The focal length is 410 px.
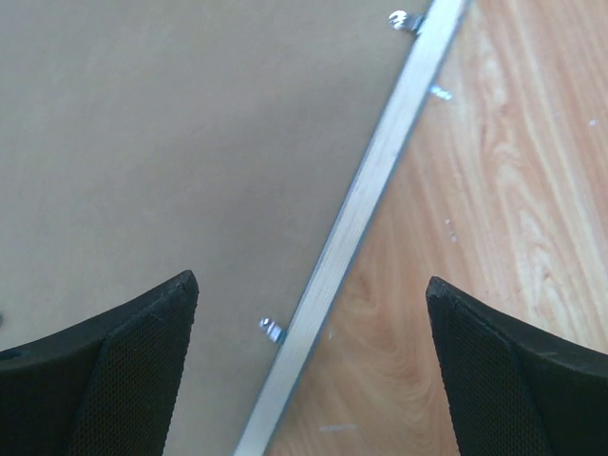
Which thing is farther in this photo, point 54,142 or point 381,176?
point 54,142

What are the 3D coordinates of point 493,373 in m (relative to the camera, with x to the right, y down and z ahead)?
(0.044, 0.034, 0.093)

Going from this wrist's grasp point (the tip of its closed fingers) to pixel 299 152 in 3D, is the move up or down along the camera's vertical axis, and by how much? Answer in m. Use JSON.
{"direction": "up", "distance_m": 0.063}

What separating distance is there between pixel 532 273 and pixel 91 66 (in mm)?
293

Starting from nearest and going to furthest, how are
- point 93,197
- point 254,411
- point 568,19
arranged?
1. point 568,19
2. point 254,411
3. point 93,197

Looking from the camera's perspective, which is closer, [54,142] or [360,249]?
[360,249]

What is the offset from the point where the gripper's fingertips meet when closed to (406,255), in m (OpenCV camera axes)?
(0.053, -0.005, 0.074)

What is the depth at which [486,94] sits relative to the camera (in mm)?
210

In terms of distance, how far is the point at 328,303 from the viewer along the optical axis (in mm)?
230

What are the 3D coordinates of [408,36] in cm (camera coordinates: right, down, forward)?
(5.7, -10.3, 21.9)

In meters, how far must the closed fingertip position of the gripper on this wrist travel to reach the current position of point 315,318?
0.088

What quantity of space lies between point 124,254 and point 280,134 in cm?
12.8

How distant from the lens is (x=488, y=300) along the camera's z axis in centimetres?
21.2

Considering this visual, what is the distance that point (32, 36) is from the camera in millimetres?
281

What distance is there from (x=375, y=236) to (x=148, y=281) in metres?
0.147

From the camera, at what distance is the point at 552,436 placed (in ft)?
0.229

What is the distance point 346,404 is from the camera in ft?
0.765

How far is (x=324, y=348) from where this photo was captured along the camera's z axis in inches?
9.28

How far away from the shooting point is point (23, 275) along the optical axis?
289 millimetres

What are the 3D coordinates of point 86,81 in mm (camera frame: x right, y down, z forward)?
(-142, -96, 271)

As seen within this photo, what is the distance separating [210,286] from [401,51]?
0.174 meters

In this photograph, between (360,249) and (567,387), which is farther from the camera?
(360,249)

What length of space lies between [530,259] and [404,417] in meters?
0.109

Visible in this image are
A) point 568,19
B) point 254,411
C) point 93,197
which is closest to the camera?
point 568,19

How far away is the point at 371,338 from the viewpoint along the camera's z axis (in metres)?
0.229

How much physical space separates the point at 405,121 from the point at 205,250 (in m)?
0.138

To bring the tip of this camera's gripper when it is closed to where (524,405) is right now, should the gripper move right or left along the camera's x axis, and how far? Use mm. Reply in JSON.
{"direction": "right", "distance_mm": 41}
